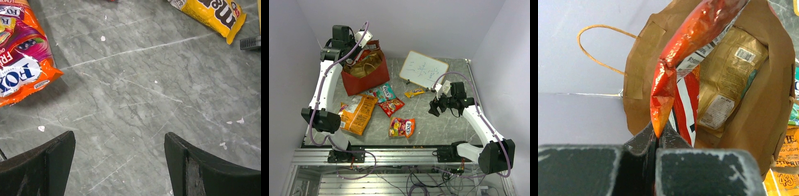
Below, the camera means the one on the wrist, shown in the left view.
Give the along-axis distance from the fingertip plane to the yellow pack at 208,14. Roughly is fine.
Estimated 6 in.
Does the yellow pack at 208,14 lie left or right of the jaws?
Right, judging by the image.
